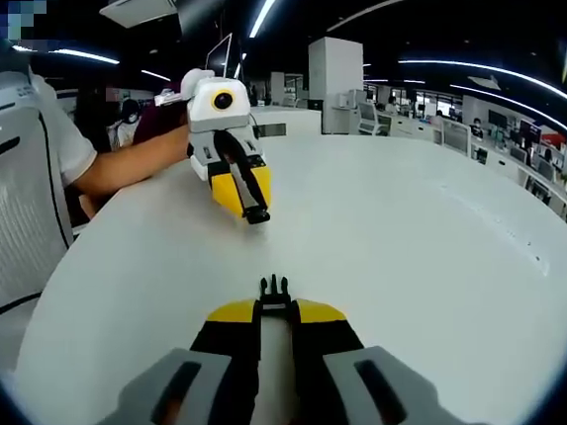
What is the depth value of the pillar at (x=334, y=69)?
~3622 millimetres
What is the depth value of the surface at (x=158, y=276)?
~146 millimetres
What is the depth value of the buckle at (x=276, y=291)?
~136 millimetres
